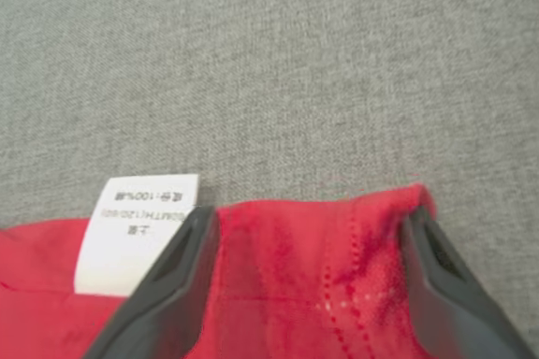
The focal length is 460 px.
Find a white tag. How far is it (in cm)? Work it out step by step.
Position in the image: (138, 235)
Opposite edges: (78, 293), (165, 175)
Size in the image = sqrt((165 - 78)**2 + (293 - 175)**2) = 147 px
True size ~ 3.4 cm
Distance = focal length * true size / size in the image = 460 * 3.4 / 147 = 10.6 cm
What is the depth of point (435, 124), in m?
0.105
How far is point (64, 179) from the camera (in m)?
0.135
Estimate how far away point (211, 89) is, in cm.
12.9
